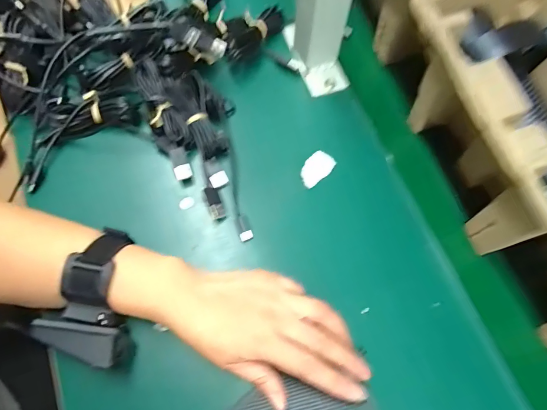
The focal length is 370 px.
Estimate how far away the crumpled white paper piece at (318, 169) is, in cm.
36.2
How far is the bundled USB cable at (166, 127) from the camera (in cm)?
35.4
